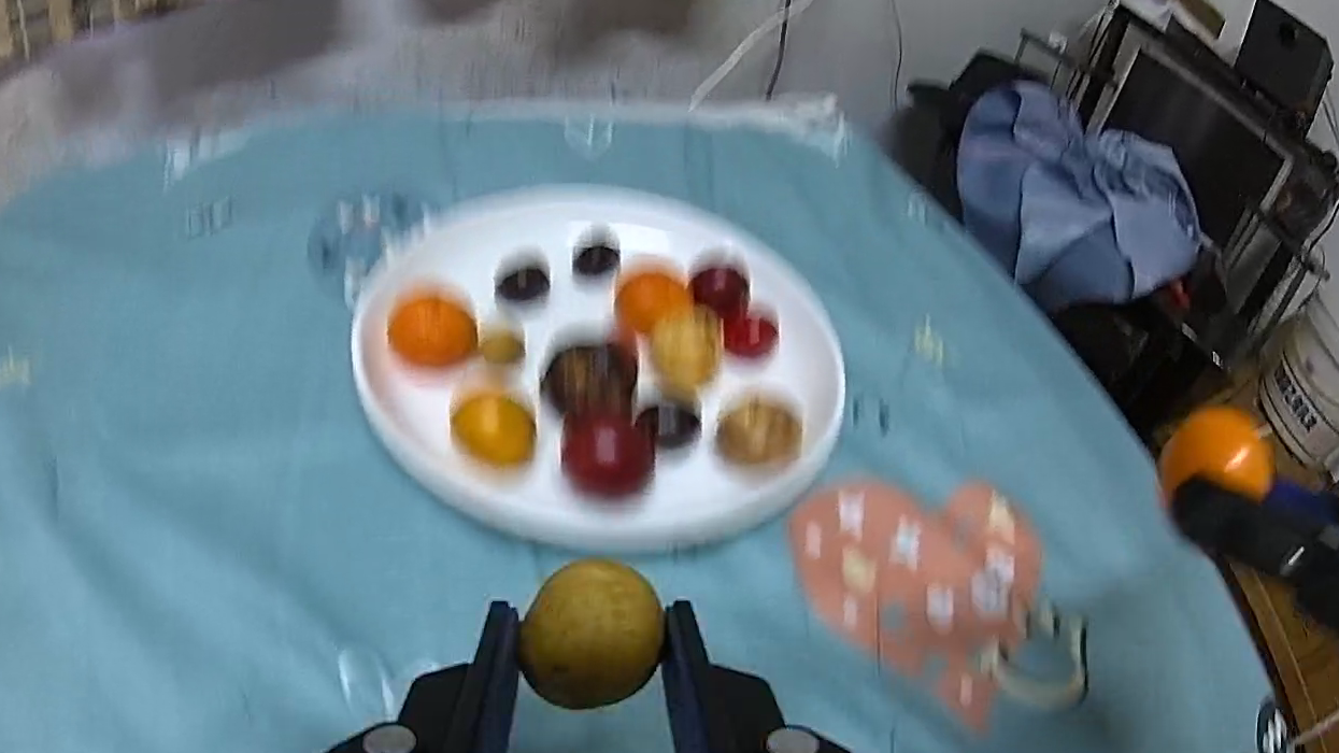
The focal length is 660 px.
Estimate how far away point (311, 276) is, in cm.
37.4
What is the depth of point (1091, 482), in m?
0.326
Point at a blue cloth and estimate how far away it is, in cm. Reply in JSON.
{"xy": [1080, 216], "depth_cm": 75.6}
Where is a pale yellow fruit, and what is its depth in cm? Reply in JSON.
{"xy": [596, 620], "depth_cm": 10.8}
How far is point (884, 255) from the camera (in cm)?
44.8
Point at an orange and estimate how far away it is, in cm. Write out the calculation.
Location: (435, 332)
Edges: (387, 330), (476, 330)
Apparent size = 476 - 387 = 89 px
True size: about 4.5 cm
Distance from the camera = focal length * true size / apparent size = 660 * 4.5 / 89 = 33.4 cm
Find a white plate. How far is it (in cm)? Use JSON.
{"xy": [560, 222], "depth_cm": 40.4}
